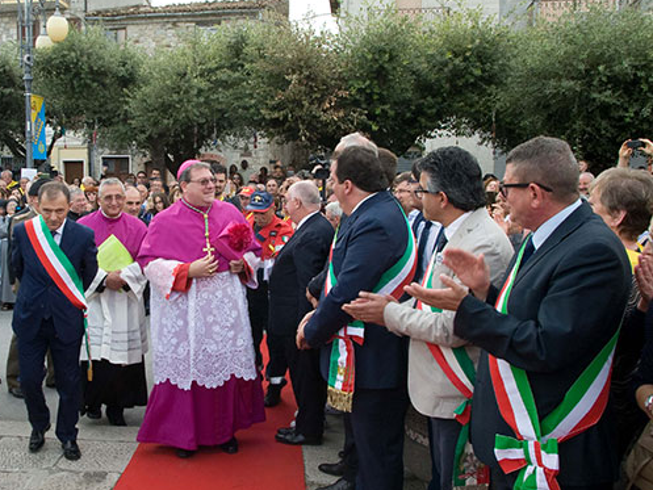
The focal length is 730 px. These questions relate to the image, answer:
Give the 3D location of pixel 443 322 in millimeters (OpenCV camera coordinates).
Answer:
(503, 341, 3299)

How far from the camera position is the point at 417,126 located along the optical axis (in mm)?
20114

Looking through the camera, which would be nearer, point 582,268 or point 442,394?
point 582,268

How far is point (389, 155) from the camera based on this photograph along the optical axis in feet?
14.7

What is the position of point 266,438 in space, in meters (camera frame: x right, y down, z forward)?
(-0.47, 1.49, 5.59)

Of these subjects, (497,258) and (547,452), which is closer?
(547,452)

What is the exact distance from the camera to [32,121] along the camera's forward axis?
44.8 feet

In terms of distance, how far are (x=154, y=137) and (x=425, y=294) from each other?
20518mm

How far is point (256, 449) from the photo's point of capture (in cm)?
532

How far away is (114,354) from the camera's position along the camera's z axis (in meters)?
5.65

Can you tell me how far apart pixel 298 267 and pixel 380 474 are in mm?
1998

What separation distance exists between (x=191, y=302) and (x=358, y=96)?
48.4 feet

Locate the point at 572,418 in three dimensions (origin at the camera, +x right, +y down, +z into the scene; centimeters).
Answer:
(88, 63, 278)

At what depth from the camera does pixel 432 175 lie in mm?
3580

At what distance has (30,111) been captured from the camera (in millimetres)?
14028

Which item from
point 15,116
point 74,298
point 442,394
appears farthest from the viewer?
point 15,116

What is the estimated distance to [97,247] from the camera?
19.7ft

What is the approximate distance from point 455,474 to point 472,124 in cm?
1814

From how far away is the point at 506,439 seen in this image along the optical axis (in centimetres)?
283

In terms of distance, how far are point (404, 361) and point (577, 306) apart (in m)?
1.36

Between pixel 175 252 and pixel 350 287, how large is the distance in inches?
73.8

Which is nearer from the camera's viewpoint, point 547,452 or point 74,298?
point 547,452

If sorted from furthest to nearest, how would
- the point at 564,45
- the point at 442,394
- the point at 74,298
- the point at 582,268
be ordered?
1. the point at 564,45
2. the point at 74,298
3. the point at 442,394
4. the point at 582,268
